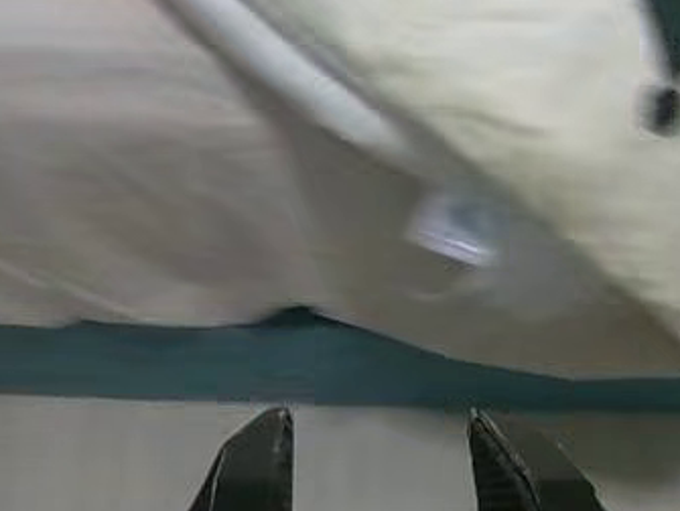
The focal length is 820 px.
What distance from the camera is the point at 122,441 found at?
31.38 inches

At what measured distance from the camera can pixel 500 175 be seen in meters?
0.39

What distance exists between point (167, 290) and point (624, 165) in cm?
31.7

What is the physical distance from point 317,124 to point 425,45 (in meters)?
0.08

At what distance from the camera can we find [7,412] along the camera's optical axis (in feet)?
2.68

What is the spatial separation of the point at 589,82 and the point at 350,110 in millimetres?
109

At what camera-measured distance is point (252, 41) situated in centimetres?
41.6

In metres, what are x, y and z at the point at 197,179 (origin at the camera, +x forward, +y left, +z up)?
(0.460, 0.079, 0.042)

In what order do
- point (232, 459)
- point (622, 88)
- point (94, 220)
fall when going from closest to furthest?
point (232, 459), point (622, 88), point (94, 220)

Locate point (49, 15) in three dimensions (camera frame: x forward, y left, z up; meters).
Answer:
(0.427, 0.147, 0.121)

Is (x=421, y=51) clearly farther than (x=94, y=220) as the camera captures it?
No

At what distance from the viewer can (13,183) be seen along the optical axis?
0.47 meters

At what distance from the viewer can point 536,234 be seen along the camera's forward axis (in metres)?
0.41

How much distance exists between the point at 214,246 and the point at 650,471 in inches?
20.74

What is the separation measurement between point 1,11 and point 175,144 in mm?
110

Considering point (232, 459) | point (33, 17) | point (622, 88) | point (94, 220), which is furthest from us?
point (94, 220)

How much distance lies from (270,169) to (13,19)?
150 millimetres

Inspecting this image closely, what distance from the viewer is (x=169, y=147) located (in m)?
0.44

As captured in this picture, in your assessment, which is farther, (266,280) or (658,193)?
(266,280)

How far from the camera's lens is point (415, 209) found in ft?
1.51

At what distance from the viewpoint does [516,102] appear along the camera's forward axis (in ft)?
1.19

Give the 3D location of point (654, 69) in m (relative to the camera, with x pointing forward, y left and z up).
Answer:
(0.369, -0.135, 0.079)

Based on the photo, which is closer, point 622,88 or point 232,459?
point 232,459
